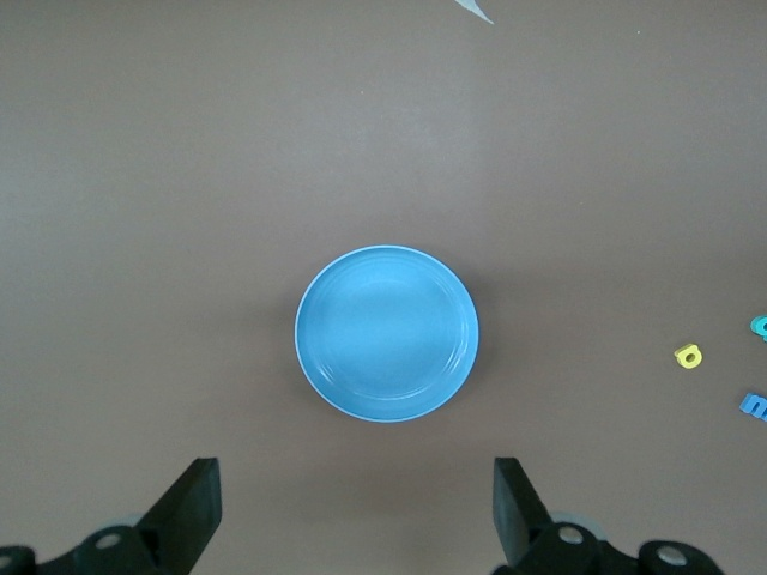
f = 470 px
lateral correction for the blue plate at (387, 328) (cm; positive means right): 1.0
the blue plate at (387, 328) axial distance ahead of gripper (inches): 13.9
